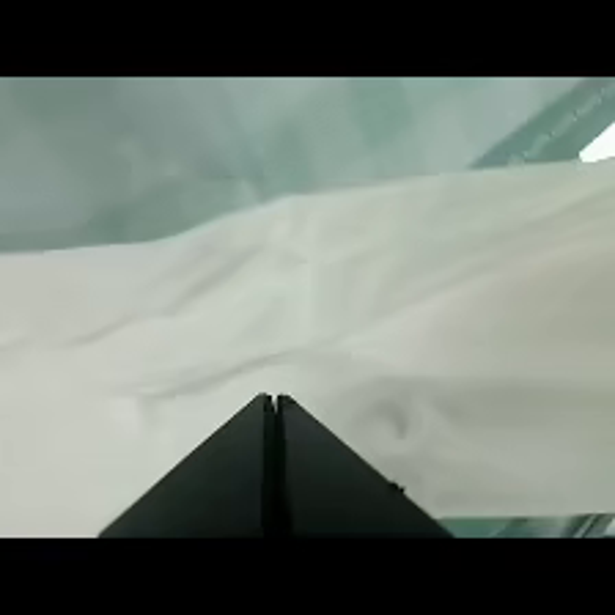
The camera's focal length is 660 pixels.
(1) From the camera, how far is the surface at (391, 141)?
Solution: Close to 0.370 metres.
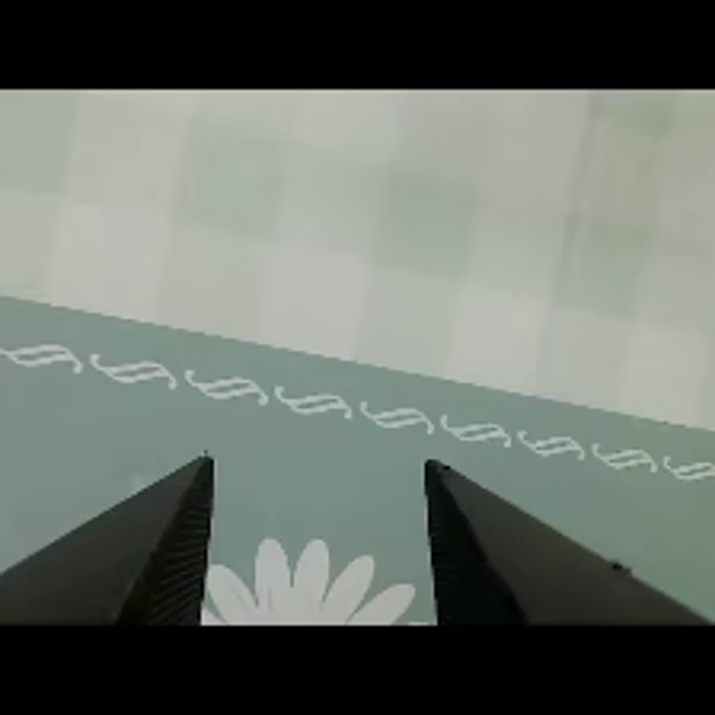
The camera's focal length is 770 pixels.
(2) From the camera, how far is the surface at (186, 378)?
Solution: Close to 0.293 metres.
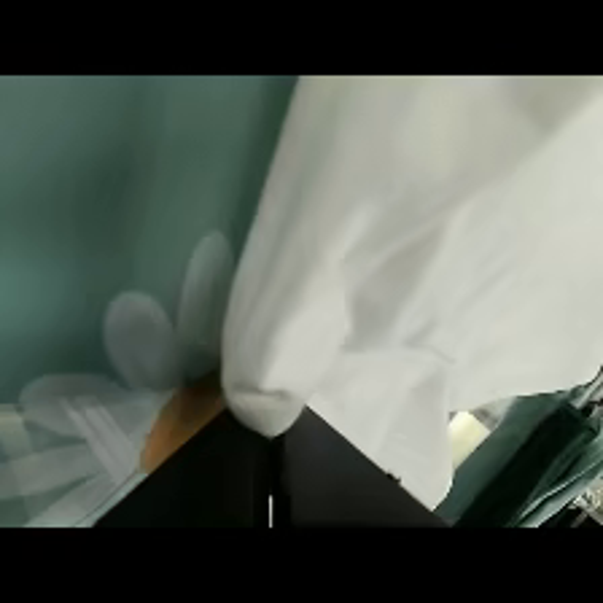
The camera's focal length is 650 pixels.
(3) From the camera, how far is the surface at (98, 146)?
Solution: Close to 0.103 metres.
